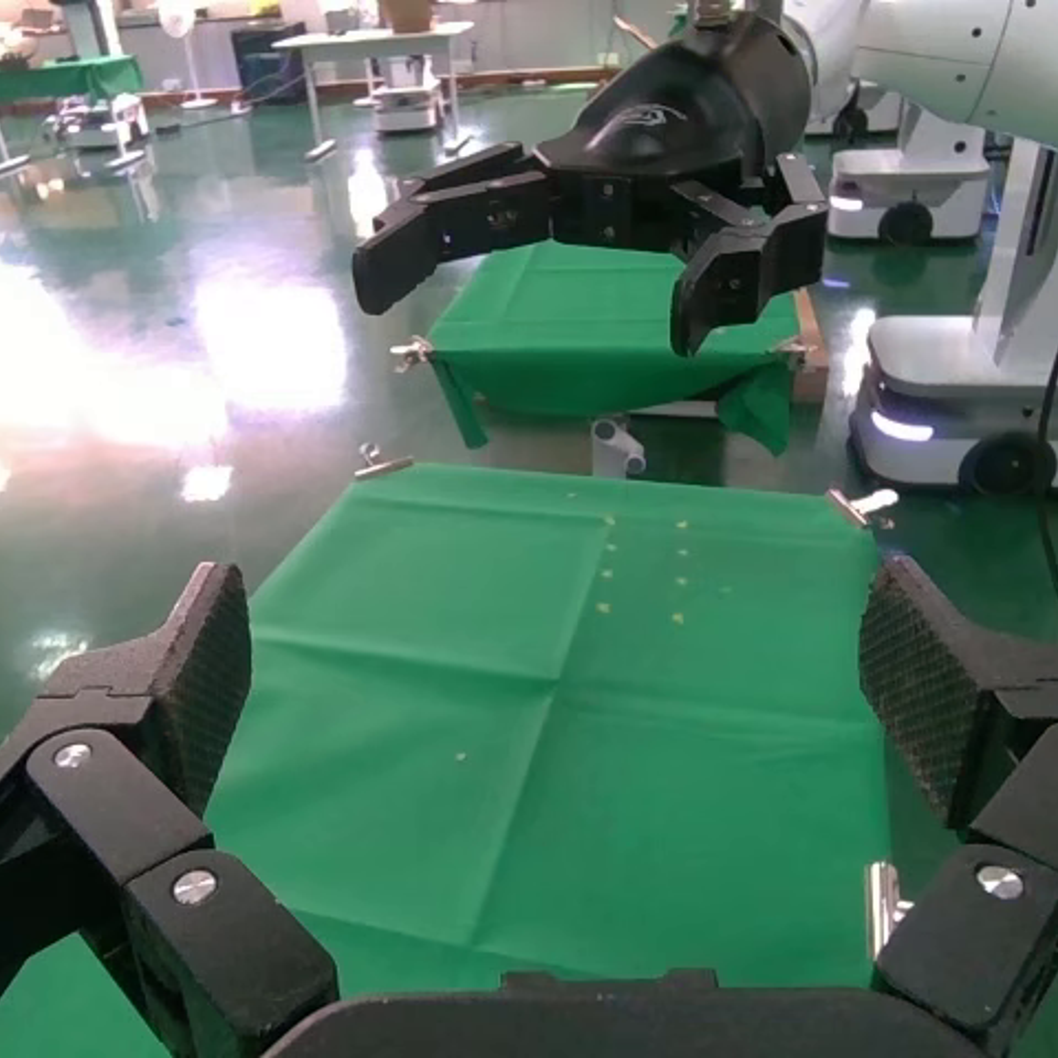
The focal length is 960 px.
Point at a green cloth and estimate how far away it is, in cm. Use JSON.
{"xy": [549, 336], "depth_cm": 148.7}
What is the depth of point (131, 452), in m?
2.486
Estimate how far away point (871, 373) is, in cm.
212.3
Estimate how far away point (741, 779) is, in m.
0.712
